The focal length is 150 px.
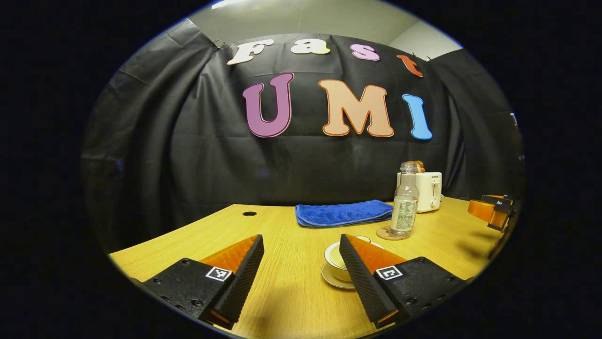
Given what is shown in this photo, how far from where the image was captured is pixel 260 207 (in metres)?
0.615

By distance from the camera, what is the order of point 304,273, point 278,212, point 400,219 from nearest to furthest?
1. point 304,273
2. point 400,219
3. point 278,212

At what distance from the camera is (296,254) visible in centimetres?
25.3

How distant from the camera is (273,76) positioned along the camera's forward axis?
60.1 centimetres

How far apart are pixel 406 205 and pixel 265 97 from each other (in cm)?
70.8

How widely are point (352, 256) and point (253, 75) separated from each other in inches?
34.74

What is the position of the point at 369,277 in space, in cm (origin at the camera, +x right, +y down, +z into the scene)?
(4.3, 7.3, 6.4)

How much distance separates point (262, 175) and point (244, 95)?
0.461 meters

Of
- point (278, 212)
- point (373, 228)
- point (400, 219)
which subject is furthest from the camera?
point (278, 212)

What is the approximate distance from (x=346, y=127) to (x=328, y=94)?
196mm

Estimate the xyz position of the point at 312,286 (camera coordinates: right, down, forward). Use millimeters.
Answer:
(19, 179, 155)

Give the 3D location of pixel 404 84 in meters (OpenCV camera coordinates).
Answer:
(0.598, -0.580, 0.554)

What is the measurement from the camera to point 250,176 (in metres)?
0.644

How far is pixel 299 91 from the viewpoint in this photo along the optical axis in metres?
0.591

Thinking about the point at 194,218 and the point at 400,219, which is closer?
the point at 400,219

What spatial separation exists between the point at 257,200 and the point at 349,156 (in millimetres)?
458

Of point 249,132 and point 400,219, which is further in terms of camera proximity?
point 249,132

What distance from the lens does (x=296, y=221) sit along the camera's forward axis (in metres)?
0.444

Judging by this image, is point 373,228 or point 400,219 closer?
point 400,219

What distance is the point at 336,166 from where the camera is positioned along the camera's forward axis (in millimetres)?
609

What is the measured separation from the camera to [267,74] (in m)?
0.603

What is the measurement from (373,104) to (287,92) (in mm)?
399

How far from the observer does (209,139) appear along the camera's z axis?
63.1 cm
